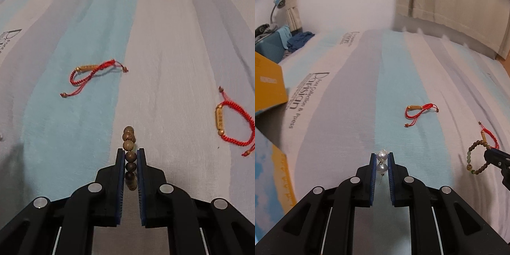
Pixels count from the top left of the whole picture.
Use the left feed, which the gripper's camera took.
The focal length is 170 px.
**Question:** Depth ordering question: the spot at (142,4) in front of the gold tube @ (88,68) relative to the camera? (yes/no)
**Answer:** No.

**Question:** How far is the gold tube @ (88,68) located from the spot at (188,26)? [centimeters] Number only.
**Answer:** 22.6

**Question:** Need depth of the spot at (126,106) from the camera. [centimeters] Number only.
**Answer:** 22.9

